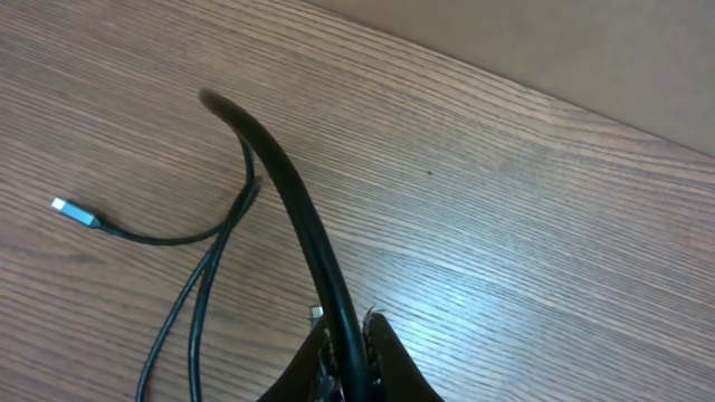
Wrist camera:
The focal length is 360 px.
Q: Could you work out the distance between the surface at <391, 63> and the surface at <253, 219>? Measure in centimeters. Tell me briefly.
A: Best guess: 17.1 cm.
Q: What's the range from the camera to the surface at <41, 97>? Measure in centimeters. Tell me briefly.
A: Looks like 28.6 cm.
Q: how far away is the surface at <182, 284> from the surface at <41, 97>
Measure in centimeters. Answer in a sentence.
A: That's roughly 19.0 cm.
Q: What's the range from the camera to the surface at <84, 123>? Measure in centimeters. Answer in a sentence.
A: Its depth is about 28.3 cm.
